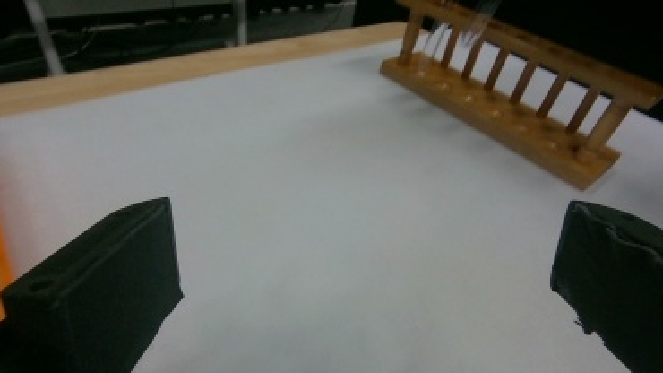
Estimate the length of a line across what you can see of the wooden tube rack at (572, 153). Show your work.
Actual span: about 21.5 cm
Edge pixels: (401, 49), (611, 133)
Span in pixels = sqrt((611 - 401)^2 + (133 - 49)^2) = 226 px
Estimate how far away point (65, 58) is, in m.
1.622
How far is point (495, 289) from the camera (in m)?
0.236
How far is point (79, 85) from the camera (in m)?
0.384
